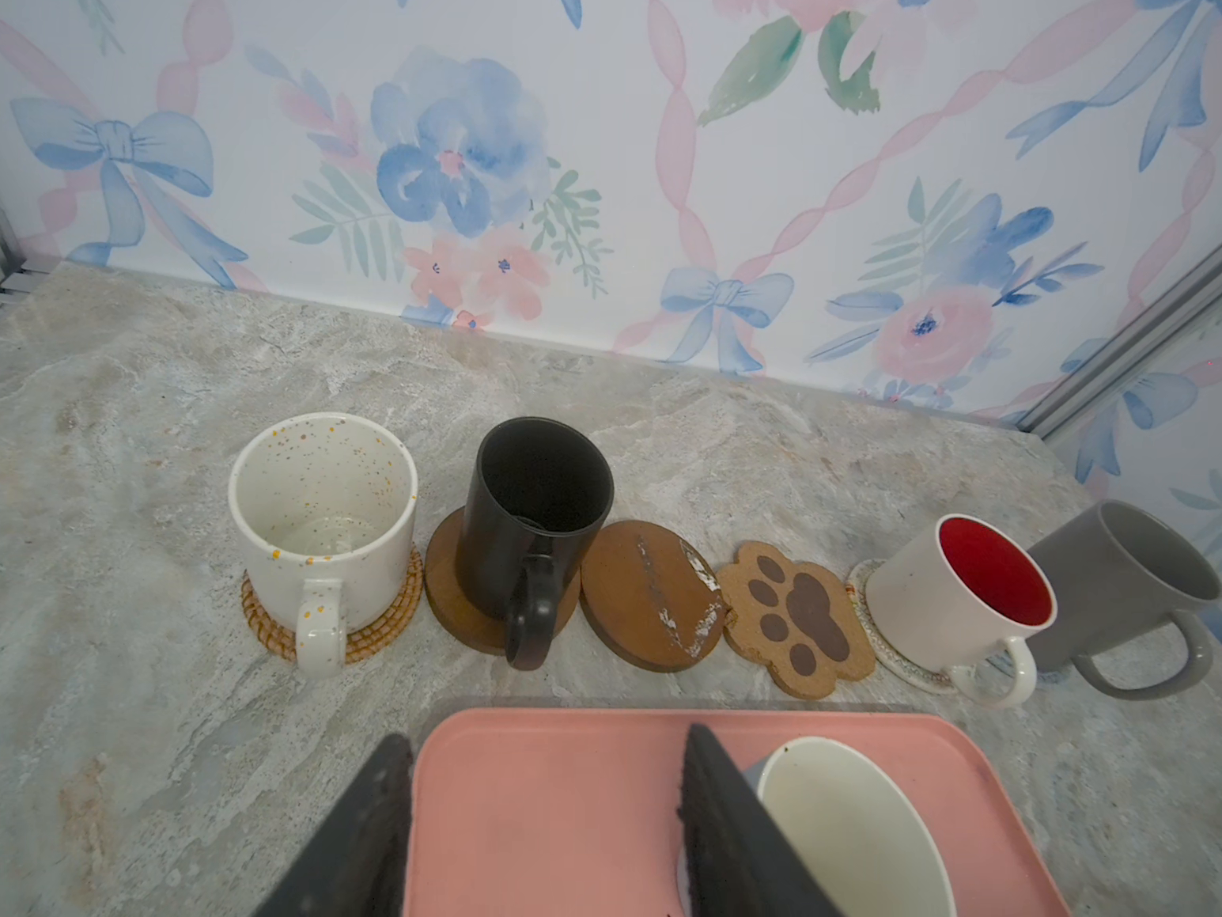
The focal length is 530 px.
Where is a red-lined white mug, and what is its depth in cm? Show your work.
Position in the image: (942, 608)
Edge pixels: (929, 672), (1007, 536)
Size in the image = √((1007 - 929)² + (672 - 536)²) = 157 px
True size ≈ 11.0 cm
Depth = focal length · true size / size in the image = 530 · 11.0 / 157 = 37.1 cm
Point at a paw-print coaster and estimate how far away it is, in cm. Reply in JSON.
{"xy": [796, 620], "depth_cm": 40.1}
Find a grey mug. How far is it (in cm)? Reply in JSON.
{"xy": [1121, 576], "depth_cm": 36.9}
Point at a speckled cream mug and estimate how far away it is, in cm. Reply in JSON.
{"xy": [324, 518], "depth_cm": 34.7}
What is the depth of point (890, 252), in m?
0.55
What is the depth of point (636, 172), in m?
0.48
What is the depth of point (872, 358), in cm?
63.5
